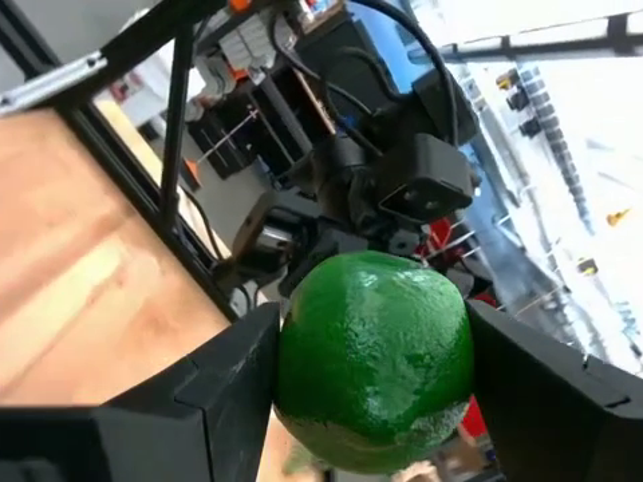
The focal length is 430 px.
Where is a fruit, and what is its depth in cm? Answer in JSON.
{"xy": [375, 346], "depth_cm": 8.3}
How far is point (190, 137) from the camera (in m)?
3.24
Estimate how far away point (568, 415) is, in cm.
6.4
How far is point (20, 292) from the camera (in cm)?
40.6
